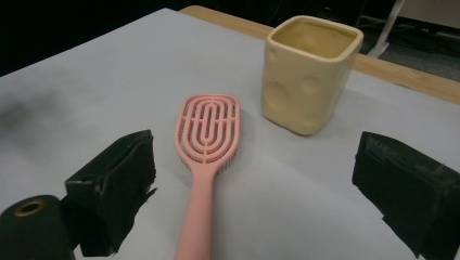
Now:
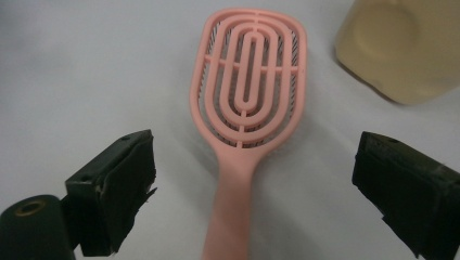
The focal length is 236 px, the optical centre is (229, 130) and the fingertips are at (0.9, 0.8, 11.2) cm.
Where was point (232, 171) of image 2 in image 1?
[200, 178]
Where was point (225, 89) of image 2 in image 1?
[194, 132]
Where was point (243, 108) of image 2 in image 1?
[205, 141]
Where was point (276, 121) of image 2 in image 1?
[224, 146]
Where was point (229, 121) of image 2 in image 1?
[197, 149]
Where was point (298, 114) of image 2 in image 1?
[236, 140]
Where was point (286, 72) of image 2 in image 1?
[229, 120]
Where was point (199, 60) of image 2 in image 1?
[179, 119]
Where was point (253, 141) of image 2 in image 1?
[212, 159]
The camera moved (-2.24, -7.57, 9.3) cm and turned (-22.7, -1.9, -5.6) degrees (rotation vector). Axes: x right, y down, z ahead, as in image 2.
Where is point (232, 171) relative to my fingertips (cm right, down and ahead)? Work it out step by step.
In image 1: (200, 178)
Lens distortion: small
Without the rotation = (200, 178) rotated by (22.7, 1.9, 5.6) degrees = (208, 81)
Disparity in y = 81 - 171 = -90 px
Pixels from centre = 81 - 130 = -49 px
Depth = (focal length × move down - pixels from centre × move ahead) / disparity = (236 × (-7.57) - (-49) × 9.3) / (-90) = (-1786.52 - (-455.7)) / (-90) = -1330.82 / (-90) = 14.8 cm
Right of the camera = (x - centre x) × depth / focal length = (232 - 229) × 14.8 / 236 = 0.2 cm
Down from the camera = (y - centre y) × depth / focal length = (171 - 130) × 14.8 / 236 = 2.6 cm
From the fingertips = (right, down, depth) - fingertips = (0.2, 2.6, 14.8) - (0.9, 0.8, 11.2) = (-0.7, 1.8, 3.6) cm
Between the fingers? no
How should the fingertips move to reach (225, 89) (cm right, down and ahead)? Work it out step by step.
In image 1: (194, 132)
Lens distortion: small
Without the rotation = (194, 132) rotated by (22.7, 1.9, 5.6) degrees = (204, 31)
Disparity in y = 31 - 89 = -58 px
Pixels from centre = 31 - 130 = -99 px
Depth = (focal length × move down - pixels from centre × move ahead) / disparity = (236 × (-7.57) - (-99) × 9.3) / (-58) = (-1786.52 - (-920.7)) / (-58) = -865.82 / (-58) = 14.9 cm
Right of the camera = (x - centre x) × depth / focal length = (225 - 229) × 14.9 / 236 = -0.3 cm
Down from the camera = (y - centre y) × depth / focal length = (89 - 130) × 14.9 / 236 = -2.6 cm
From the fingertips = (right, down, depth) - fingertips = (-0.3, -2.6, 14.9) - (0.9, 0.8, 11.2) = (-1.2, -3.4, 3.7) cm
Between the fingers? no
